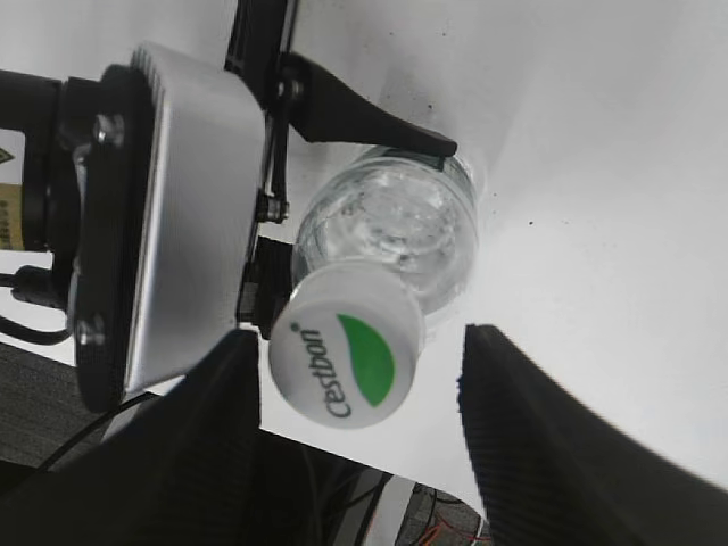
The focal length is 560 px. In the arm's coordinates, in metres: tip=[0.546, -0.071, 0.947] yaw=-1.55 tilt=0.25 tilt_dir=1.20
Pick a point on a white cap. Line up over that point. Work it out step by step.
White cap: at (345, 349)
Spot straight below the gripper: (361, 369)
Error right in the picture ~ -0.002 m
Error up in the picture ~ 0.009 m
Picture right, in the arm's axes = (cos(yaw), sin(yaw)) = (cos(-1.55), sin(-1.55)) = (0.021, -1.000)
Picture up, in the arm's axes = (-sin(yaw), cos(yaw)) = (1.000, 0.021)
Move = error right * picture right + error up * picture up = -0.002 * (0.021, -1.000) + 0.009 * (1.000, 0.021) = (0.009, 0.002) m
New position = tip + move = (0.546, -0.071) + (0.009, 0.002) = (0.555, -0.069) m
Distance to move = sqrt(0.009**2 + 0.002**2) = 0.009 m
Lined up before moving (within 0.02 m)? 0.009 < 0.02, so yes
